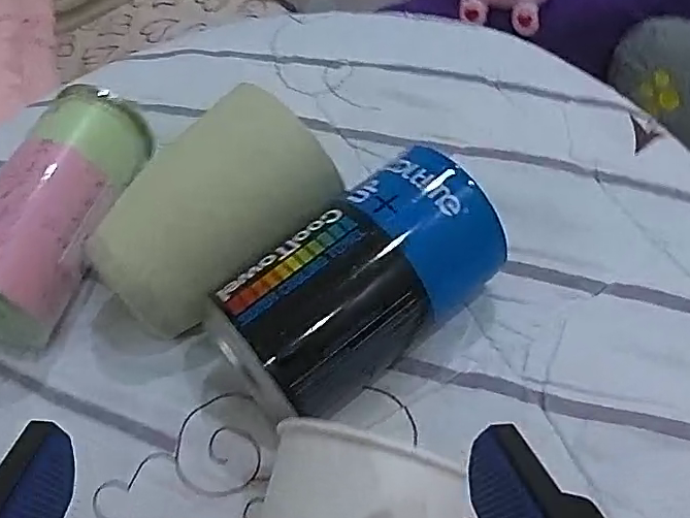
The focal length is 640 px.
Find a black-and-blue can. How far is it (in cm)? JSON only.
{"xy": [402, 248], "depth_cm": 22.3}
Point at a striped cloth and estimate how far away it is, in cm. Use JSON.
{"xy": [637, 332], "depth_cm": 23.5}
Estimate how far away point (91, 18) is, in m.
1.825
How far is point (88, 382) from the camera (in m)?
0.291
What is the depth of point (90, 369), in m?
0.295
